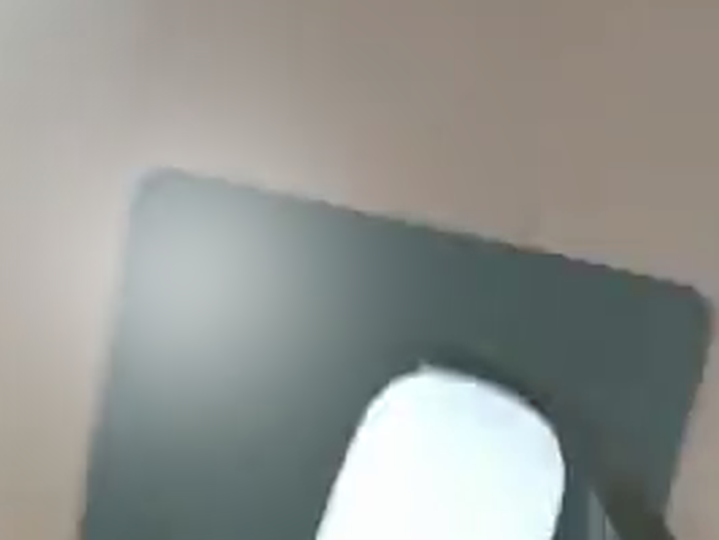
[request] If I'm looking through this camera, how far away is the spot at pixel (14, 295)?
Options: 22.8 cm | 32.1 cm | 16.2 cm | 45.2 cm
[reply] 32.1 cm
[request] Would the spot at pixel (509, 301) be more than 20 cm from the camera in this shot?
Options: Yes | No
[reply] Yes
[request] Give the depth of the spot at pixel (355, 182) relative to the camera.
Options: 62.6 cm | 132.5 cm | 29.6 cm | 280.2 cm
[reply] 29.6 cm
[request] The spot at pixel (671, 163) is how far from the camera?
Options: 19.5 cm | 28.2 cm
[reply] 28.2 cm
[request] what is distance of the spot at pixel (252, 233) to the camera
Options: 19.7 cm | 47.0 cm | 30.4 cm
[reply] 30.4 cm
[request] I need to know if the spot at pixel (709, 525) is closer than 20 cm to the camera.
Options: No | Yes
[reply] No
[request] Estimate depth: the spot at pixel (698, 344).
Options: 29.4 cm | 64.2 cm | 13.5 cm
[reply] 29.4 cm
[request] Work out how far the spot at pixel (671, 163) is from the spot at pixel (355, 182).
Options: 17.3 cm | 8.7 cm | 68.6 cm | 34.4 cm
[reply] 8.7 cm
